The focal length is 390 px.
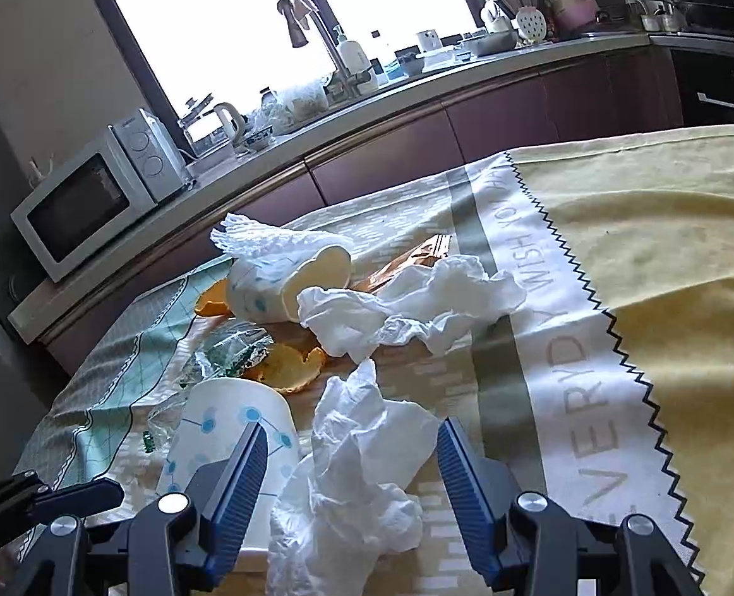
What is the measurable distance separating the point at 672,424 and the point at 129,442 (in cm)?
34.2

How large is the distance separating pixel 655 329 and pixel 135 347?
47.4 cm

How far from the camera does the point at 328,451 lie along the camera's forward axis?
0.121 meters

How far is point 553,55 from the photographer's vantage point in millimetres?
831

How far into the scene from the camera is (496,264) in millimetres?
250

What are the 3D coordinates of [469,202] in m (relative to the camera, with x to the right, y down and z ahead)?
(0.090, -0.085, 0.328)

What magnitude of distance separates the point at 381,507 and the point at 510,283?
133 mm

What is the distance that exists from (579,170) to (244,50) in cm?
131.2

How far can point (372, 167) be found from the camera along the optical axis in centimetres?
79.0

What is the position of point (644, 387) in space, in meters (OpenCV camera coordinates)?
(0.113, 0.033, 0.124)

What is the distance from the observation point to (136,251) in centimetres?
68.2

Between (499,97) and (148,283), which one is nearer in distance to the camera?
(148,283)

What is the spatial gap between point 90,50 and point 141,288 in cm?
94.6

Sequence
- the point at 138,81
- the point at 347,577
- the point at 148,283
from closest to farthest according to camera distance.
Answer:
the point at 347,577, the point at 148,283, the point at 138,81

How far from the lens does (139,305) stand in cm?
52.4

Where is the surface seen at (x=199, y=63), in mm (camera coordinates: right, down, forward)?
(-584, -862, 1119)

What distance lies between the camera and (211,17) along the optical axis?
3.482 feet

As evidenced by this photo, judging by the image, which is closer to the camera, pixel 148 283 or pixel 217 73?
pixel 148 283

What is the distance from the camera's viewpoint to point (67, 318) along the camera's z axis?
2.182 ft

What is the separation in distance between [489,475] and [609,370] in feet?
0.319

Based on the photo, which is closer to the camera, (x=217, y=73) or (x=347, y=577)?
(x=347, y=577)

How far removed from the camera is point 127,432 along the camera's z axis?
0.260 metres

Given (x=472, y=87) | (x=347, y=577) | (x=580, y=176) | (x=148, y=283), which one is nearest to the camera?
(x=347, y=577)
